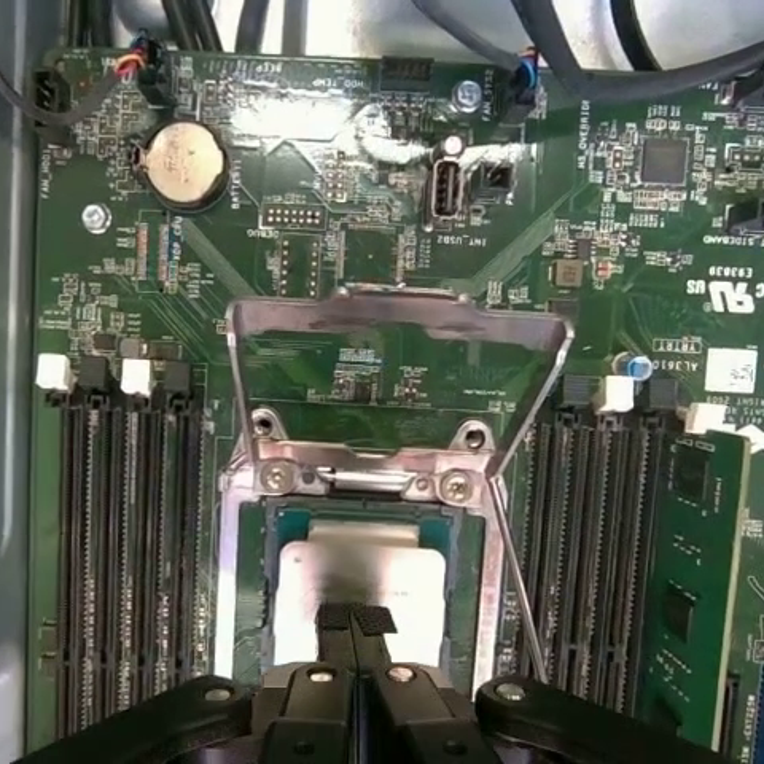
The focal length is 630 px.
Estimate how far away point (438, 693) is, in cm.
10.2
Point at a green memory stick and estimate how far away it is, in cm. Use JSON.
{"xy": [689, 581], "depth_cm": 14.9}
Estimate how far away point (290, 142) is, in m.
0.164
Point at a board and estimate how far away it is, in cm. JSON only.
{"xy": [331, 257], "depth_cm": 16.5}
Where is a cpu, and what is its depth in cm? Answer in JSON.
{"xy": [355, 570], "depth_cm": 16.3}
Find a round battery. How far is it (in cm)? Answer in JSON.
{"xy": [185, 164], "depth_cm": 15.9}
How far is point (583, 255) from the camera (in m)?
0.163
